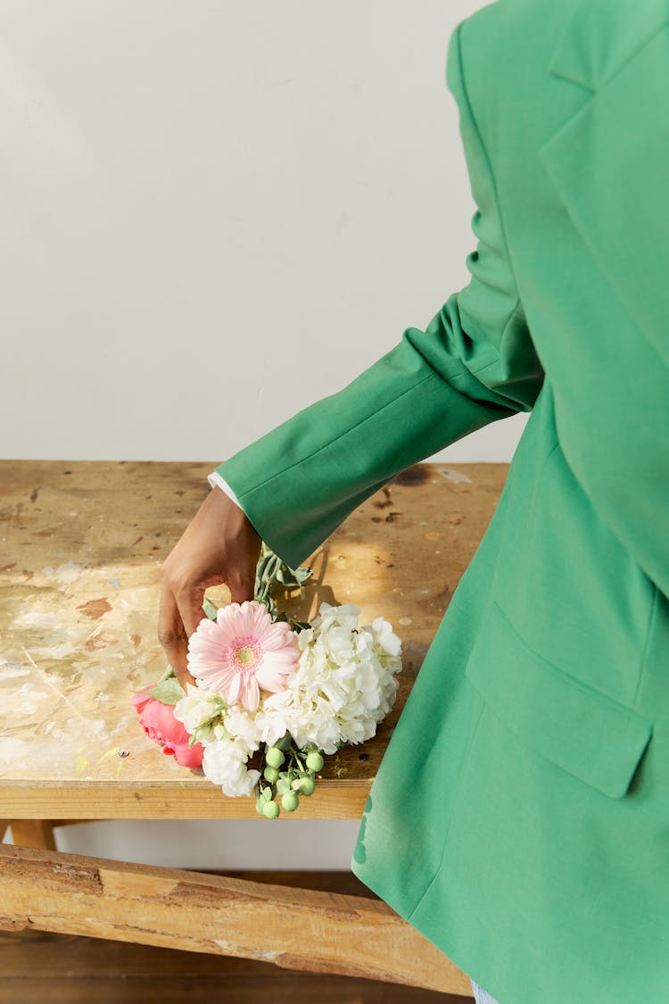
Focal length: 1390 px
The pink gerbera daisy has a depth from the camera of 117 cm.
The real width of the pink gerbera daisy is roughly 9 cm.
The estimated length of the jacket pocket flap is 14 cm.
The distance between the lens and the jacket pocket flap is 97 cm.
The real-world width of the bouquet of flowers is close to 22 cm.
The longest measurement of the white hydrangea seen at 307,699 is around 19 cm.
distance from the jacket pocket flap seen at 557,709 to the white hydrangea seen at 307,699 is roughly 27 cm
